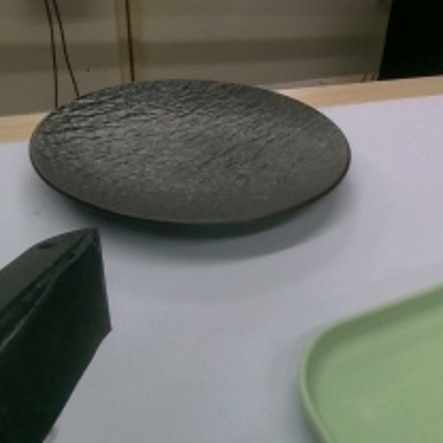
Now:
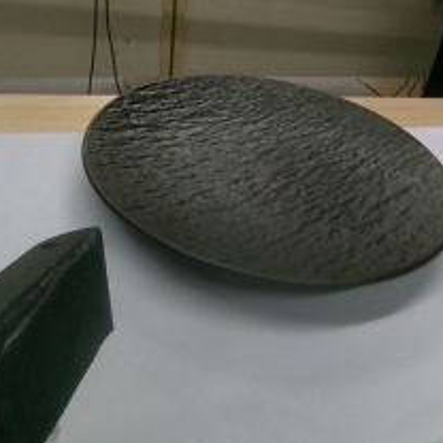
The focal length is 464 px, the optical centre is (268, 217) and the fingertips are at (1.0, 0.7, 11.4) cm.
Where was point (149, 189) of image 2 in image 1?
[88, 174]
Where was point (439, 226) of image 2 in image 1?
[331, 175]
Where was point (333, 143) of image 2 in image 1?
[251, 125]
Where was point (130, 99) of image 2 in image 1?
[71, 107]
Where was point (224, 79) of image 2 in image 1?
[154, 84]
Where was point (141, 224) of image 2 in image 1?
[81, 197]
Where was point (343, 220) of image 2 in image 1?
[254, 182]
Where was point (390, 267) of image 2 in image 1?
[283, 207]
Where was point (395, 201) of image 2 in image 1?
[300, 162]
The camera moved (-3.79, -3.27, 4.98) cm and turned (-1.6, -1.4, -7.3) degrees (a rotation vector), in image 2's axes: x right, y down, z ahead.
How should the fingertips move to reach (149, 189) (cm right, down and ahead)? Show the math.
In image 1: (88, 174)
Lens distortion: small
Without the rotation = (88, 174) rotated by (1.6, 1.4, 7.3) degrees = (108, 140)
Disparity in y = 140 - 189 = -49 px
Pixels from centre = 140 - 217 = -77 px
Depth = (focal length * move down - pixels from centre * move ahead) / disparity = (464 * (-3.27) - (-77) * 4.98) / (-49) = (-1517.28 - (-383.46)) / (-49) = -1133.82 / (-49) = 23.1 cm
Right of the camera = (x - centre x) * depth / focal length = (149 - 268) * 23.1 / 464 = -5.9 cm
Down from the camera = (y - centre y) * depth / focal length = (189 - 217) * 23.1 / 464 = -1.4 cm
Offset = (right, down, depth) - fingertips = (-5.9, -1.4, 23.1) - (1.0, 0.7, 11.4) = (-6.9, -2.1, 11.7) cm
Would the fingertips close on that exact spot? no
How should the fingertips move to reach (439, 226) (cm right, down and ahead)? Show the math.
In image 1: (331, 175)
Lens distortion: small
Without the rotation = (331, 175) rotated by (1.6, 1.4, 7.3) degrees = (348, 171)
Disparity in x = 348 - 439 = -91 px
Pixels from centre = 348 - 268 = 80 px
Depth = (focal length * move right - pixels from centre * move ahead) / disparity = (464 * (-3.79) - 80 * 4.98) / (-91) = (-1758.56 - 398.4) / (-91) = -2156.96 / (-91) = 23.7 cm
Right of the camera = (x - centre x) * depth / focal length = (439 - 268) * 23.7 / 464 = 8.7 cm
Down from the camera = (y - centre y) * depth / focal length = (226 - 217) * 23.7 / 464 = 0.5 cm
Offset = (right, down, depth) - fingertips = (8.7, 0.5, 23.7) - (1.0, 0.7, 11.4) = (7.7, -0.2, 12.3) cm
Would the fingertips close on that exact spot? no
